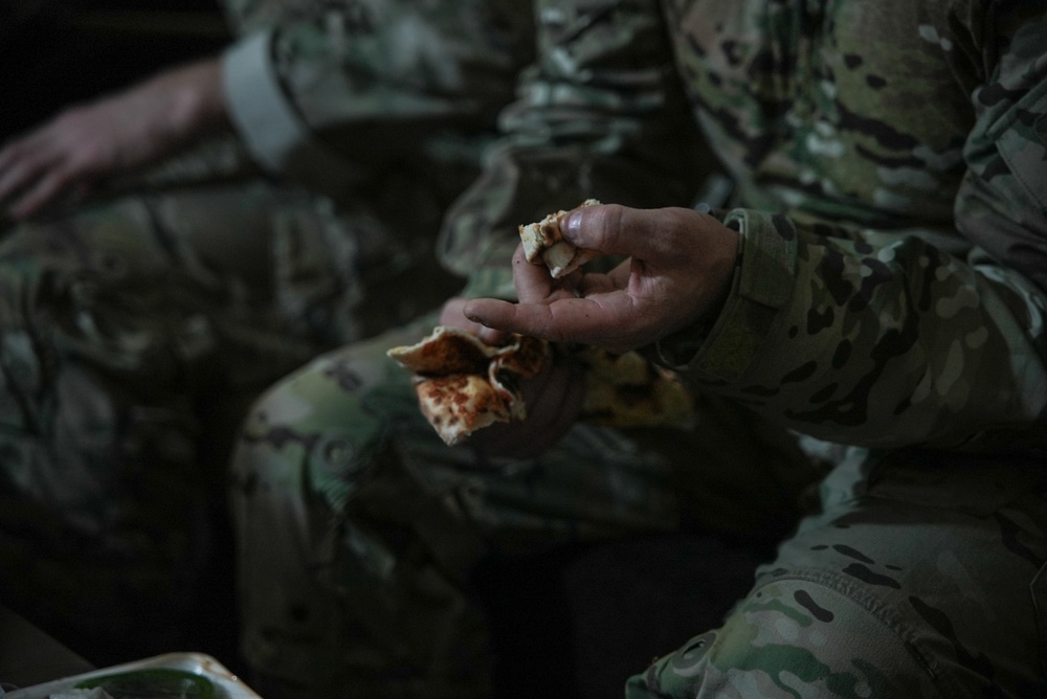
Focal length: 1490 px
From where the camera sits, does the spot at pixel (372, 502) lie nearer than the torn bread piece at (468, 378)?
No
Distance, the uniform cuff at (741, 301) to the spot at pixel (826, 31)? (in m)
Close to 0.24 meters.
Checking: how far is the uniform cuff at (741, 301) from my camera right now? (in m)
Somewhere near 0.87 meters.
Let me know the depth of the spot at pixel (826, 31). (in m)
Somewhere near 1.01 meters.
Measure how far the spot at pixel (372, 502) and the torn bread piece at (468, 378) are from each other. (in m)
roughly 0.24 meters
